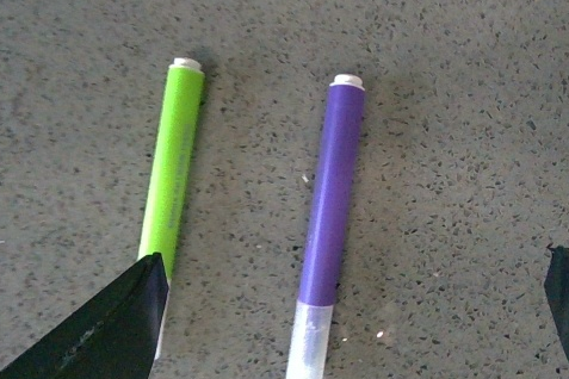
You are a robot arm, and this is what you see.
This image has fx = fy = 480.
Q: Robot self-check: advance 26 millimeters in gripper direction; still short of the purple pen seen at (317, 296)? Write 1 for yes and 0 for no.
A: 1
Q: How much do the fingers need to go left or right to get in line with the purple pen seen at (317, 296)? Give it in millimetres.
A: 4 millimeters to the left
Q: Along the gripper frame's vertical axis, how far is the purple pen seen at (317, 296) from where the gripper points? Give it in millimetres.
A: 71 millimeters down
